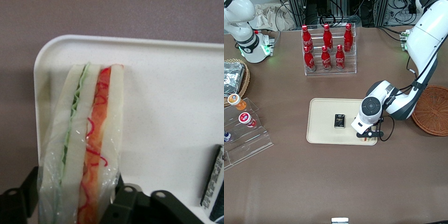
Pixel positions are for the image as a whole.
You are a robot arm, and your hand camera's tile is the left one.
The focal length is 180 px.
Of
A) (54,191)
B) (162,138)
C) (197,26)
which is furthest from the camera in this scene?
(162,138)

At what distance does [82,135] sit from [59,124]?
20 mm

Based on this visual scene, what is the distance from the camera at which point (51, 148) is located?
120 mm

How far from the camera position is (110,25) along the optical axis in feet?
0.521

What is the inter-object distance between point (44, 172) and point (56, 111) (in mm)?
48

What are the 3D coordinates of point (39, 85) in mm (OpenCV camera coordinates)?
(-68, -25, 166)

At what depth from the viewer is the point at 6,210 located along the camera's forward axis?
0.272 feet

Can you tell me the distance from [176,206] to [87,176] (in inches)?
2.09

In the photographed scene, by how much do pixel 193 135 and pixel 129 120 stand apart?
0.065 m

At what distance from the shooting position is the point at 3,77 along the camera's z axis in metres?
0.173

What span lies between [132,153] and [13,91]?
0.139 m

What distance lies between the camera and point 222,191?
0.173 m

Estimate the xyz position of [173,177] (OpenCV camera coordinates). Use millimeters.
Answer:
(66, 71, 200)

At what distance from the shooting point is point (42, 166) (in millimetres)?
116

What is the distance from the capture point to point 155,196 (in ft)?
0.352

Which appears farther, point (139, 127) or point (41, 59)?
point (139, 127)

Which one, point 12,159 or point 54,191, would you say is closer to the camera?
point 54,191

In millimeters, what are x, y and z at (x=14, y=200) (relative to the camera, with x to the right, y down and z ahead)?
(-55, 50, 96)

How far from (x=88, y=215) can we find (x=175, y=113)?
0.121 meters

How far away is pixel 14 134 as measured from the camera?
19.1 centimetres

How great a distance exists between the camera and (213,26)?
0.158 meters

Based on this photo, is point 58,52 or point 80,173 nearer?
point 80,173

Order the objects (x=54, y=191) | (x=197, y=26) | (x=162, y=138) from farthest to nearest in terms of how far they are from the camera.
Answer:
1. (x=162, y=138)
2. (x=197, y=26)
3. (x=54, y=191)
